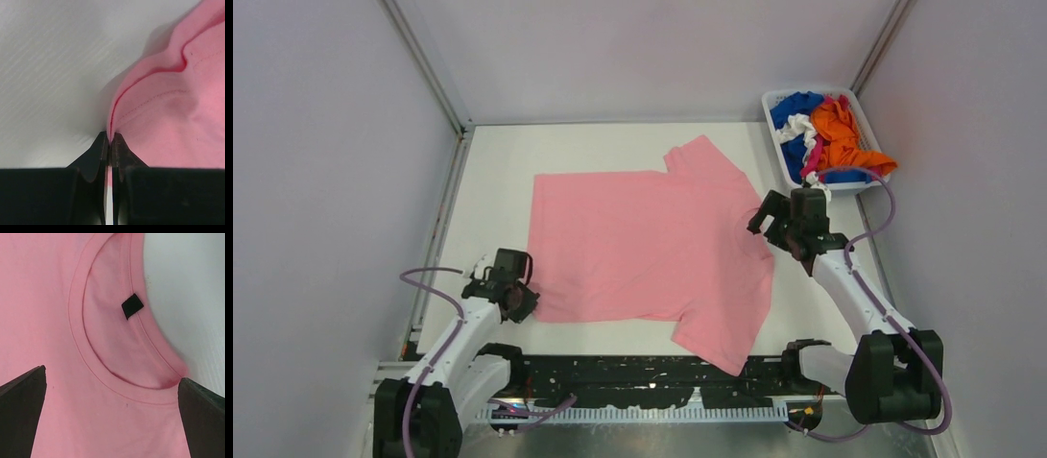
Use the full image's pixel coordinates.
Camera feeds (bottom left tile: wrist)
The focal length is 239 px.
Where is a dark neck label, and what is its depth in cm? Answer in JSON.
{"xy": [132, 305], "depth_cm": 23.2}
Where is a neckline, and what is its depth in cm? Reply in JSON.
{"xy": [110, 378], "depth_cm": 25.1}
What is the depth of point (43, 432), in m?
0.293
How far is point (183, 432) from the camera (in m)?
0.232
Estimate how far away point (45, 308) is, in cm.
26.8
